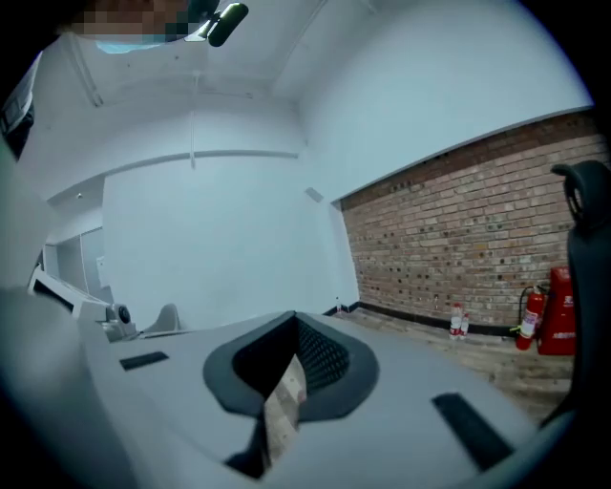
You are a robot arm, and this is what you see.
What's the depth of point <284, 221> in this frame? A rough figure will do. 146 cm
Say the depth of point <413, 218>. A rough figure will do. 98 cm
Point <267, 260>: more than 200 cm from the lens or not? True or false? False
Give the 3D distance separating point <263, 187> and point <198, 299>. A rough figure will do. 121 cm
